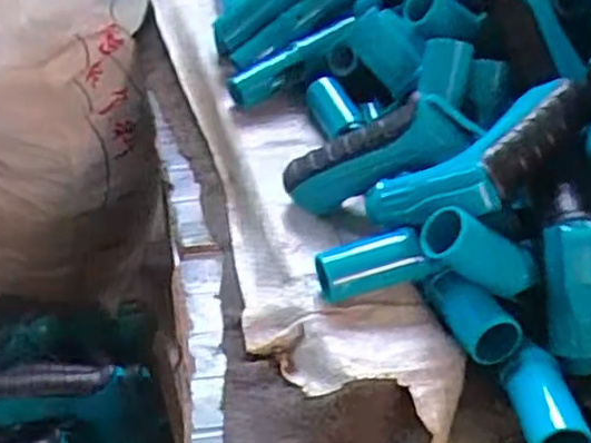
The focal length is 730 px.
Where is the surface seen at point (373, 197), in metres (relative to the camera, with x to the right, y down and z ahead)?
(0.047, -0.014, 0.444)

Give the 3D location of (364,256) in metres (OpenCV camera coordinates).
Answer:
(0.040, 0.020, 0.422)

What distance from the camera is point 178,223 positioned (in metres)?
0.542

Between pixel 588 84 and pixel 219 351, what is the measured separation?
0.875 ft

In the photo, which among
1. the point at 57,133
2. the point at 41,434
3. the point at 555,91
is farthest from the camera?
the point at 57,133

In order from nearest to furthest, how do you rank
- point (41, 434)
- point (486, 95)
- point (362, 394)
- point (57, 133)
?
point (362, 394), point (486, 95), point (41, 434), point (57, 133)

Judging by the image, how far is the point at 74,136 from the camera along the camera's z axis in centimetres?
70.7

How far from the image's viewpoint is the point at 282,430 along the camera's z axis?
401 mm

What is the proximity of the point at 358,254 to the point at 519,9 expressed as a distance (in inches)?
7.15

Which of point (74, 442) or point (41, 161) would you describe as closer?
point (74, 442)

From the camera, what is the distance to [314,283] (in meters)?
0.436

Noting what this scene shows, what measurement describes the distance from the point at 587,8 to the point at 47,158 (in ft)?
1.656

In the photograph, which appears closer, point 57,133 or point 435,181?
point 435,181

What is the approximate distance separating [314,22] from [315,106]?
0.269ft

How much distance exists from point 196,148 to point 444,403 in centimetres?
30.9

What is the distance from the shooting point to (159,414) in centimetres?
62.6

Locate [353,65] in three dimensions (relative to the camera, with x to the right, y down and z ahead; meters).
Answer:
(0.044, -0.120, 0.565)

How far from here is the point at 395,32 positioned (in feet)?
1.731

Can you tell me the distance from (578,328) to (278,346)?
16.4 centimetres

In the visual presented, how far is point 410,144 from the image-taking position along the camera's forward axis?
0.450m

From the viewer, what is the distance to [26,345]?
62.5cm

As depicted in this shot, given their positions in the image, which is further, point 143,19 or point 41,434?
point 143,19

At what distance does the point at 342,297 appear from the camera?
1.386 feet
